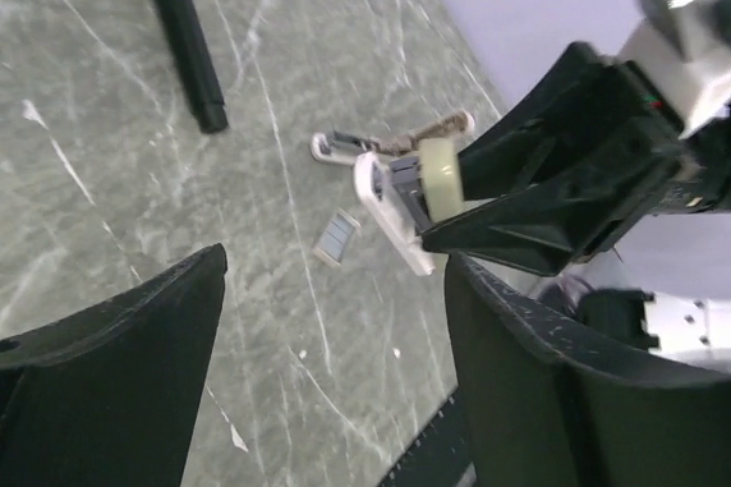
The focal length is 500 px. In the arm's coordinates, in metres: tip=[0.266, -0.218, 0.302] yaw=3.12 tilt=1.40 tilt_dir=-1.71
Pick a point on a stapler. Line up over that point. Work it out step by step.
Stapler: pixel (394, 197)
Where the gripper would land: (128, 373)
Gap right in the image ~ 0.073 m
Gap up in the image ~ 0.070 m
Image right, in the arm's axes = (cos(yaw), sin(yaw)) = (cos(3.12), sin(3.12)) = (-1.000, 0.022)
Image up, in the arm's axes = (-sin(yaw), cos(yaw)) = (-0.022, -1.000)
Move = gap right * image right + gap up * image up = 0.073 * (-1.000, 0.022) + 0.070 * (-0.022, -1.000) = (-0.075, -0.068) m
Target = tip + move = (0.266, -0.218) + (-0.075, -0.068) = (0.191, -0.286) m
Length of the move = sqrt((-0.075)**2 + (-0.068)**2) = 0.101 m
Lined up before moving (within 0.02 m)? 0.101 >= 0.02, so no
